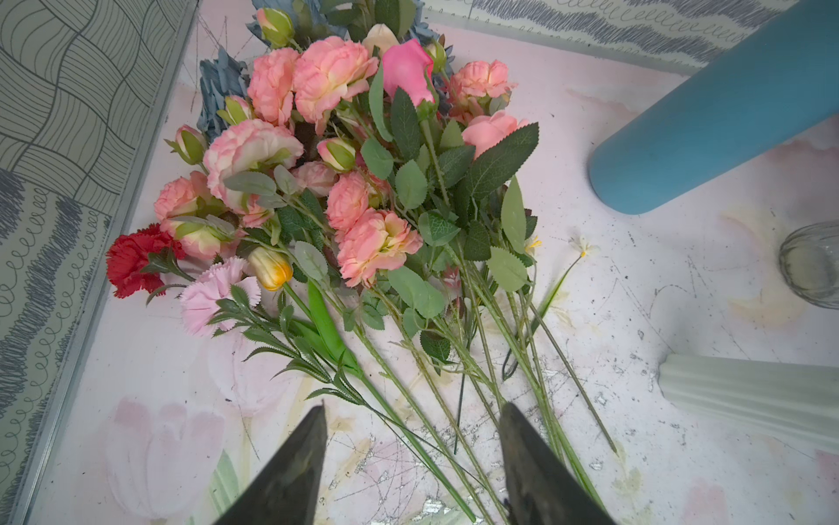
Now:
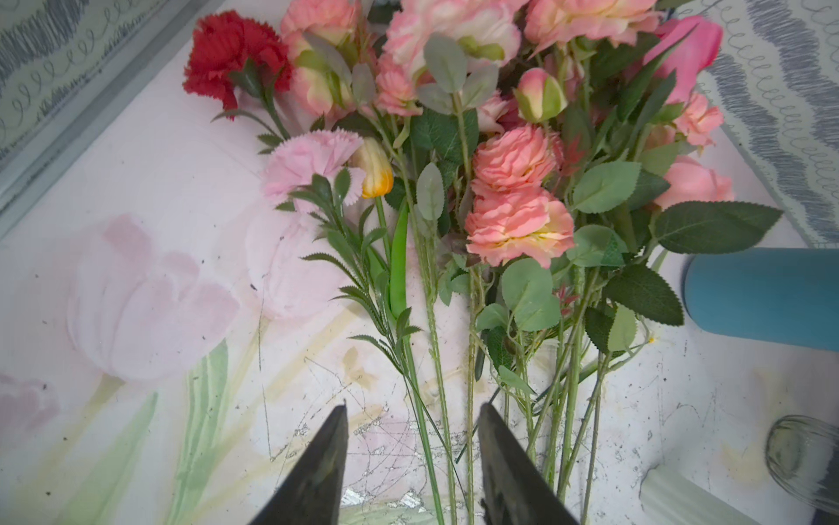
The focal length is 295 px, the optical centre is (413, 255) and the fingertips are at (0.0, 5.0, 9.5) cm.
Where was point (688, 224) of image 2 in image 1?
[482, 172]
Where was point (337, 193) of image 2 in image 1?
[240, 303]
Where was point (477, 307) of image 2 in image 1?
[398, 318]
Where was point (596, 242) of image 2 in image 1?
[433, 224]
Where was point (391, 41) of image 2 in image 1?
[213, 193]
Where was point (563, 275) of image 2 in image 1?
[442, 256]
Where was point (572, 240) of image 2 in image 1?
[415, 233]
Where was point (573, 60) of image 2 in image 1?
[343, 119]
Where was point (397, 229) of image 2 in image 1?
[309, 296]
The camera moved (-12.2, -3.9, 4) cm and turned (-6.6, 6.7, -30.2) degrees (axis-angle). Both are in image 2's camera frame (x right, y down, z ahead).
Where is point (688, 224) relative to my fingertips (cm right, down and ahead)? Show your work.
Match in image 1: (482, 172)
Lens distortion: small
Corrected for the turn = (482, 172) rotated by (6.6, -6.7, 30.2) degrees = (490, 177)
Shift in x = 490 - 688 = -198 px
Pixels from centre = 490 - 413 = 77 px
Depth = (focal length * move right - pixels from centre * move ahead) / shift = (295 * (-12.2) - 77 * 4) / (-198) = (-3599 - 308) / (-198) = -3907 / (-198) = 19.7 cm
Right of the camera: about 18.5 cm
Down from the camera: about -2.0 cm
From the fingertips = (right, down, depth) - fingertips = (18.5, -2.0, 19.7) - (0.0, 5.0, 9.5) = (18.5, -7.0, 10.2) cm
Is that point where the fingertips would close? no
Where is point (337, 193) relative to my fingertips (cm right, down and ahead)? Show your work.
Match in image 1: (240, 303)
Lens distortion: small
Corrected for the turn = (240, 303) rotated by (6.6, -6.7, 30.2) degrees = (198, 162)
Shift in x = 198 - 337 = -139 px
Pixels from centre = 198 - 413 = -215 px
Depth = (focal length * move right - pixels from centre * move ahead) / shift = (295 * (-12.2) - (-215) * 4) / (-139) = (-3599 - (-860)) / (-139) = -2739 / (-139) = 19.7 cm
Right of the camera: about -5.1 cm
Down from the camera: about -3.9 cm
From the fingertips = (right, down, depth) - fingertips = (-5.1, -3.9, 19.7) - (0.0, 5.0, 9.5) = (-5.1, -8.9, 10.2) cm
Is that point where the fingertips would close? no
